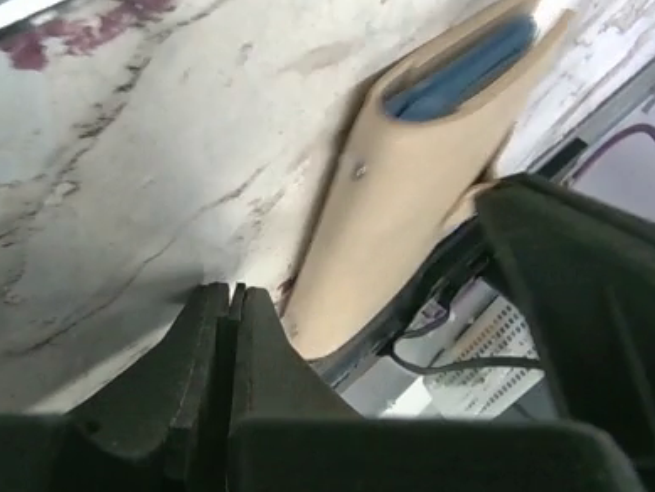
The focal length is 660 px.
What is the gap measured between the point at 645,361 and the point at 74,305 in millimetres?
146

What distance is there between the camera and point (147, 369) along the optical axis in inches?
3.67

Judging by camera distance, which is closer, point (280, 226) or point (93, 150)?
point (93, 150)

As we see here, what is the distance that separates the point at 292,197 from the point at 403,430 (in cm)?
11.7

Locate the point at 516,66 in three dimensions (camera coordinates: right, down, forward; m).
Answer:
(0.045, -0.044, 0.163)

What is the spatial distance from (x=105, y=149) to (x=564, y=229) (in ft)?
0.433

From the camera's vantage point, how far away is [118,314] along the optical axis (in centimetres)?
12.3

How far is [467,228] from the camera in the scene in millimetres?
398

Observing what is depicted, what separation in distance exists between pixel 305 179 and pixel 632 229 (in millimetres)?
89

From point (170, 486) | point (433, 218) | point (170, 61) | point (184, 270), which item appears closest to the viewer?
point (170, 486)

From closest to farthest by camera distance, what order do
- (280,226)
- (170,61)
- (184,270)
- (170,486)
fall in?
(170,486)
(170,61)
(184,270)
(280,226)

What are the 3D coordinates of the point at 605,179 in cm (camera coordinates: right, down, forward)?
(29.5, -7.2, 73.1)

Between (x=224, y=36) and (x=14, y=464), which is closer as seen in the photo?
(x=14, y=464)

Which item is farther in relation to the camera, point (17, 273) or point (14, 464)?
point (17, 273)

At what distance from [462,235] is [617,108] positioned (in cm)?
22.4

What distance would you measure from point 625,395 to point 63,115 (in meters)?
0.167

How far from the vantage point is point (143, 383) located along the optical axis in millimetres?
88

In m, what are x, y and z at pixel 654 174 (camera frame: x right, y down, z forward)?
(0.328, -0.073, 0.694)

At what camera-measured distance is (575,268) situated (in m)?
0.183

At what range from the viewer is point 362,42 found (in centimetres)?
12.3

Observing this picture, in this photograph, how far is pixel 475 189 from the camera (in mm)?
206

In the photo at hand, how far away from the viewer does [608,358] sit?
0.187 m

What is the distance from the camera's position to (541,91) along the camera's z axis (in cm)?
27.5
